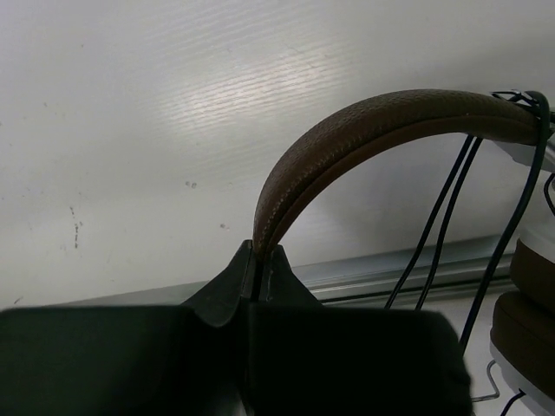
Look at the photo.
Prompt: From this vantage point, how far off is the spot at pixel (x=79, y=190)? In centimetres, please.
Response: 29 cm.

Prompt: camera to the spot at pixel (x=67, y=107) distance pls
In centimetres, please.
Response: 26 cm.

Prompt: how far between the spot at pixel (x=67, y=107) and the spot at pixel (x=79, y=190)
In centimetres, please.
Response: 7 cm.

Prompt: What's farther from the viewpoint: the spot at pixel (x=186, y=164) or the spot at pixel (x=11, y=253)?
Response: The spot at pixel (x=11, y=253).

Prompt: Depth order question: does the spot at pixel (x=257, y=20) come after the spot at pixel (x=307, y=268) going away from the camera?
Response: No.

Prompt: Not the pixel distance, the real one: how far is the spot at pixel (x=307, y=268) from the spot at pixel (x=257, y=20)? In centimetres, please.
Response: 18 cm.

